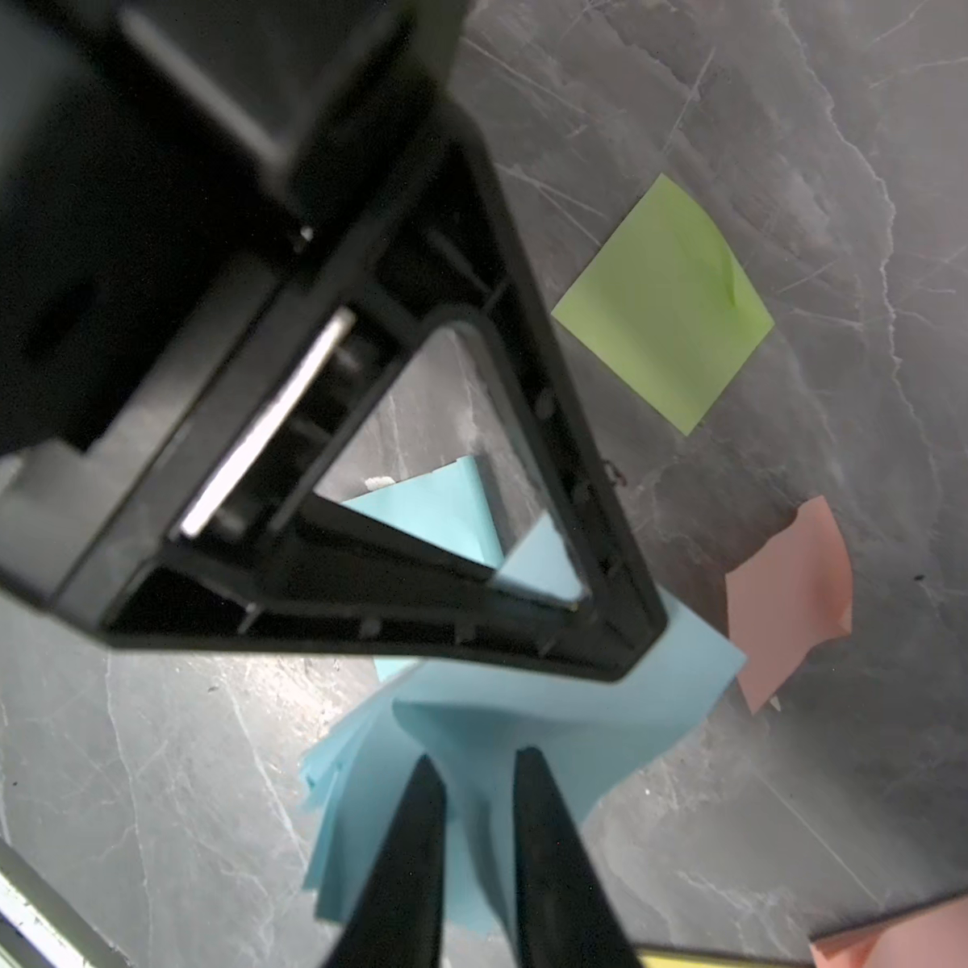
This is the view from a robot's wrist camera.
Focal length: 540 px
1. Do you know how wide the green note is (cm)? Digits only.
7.5
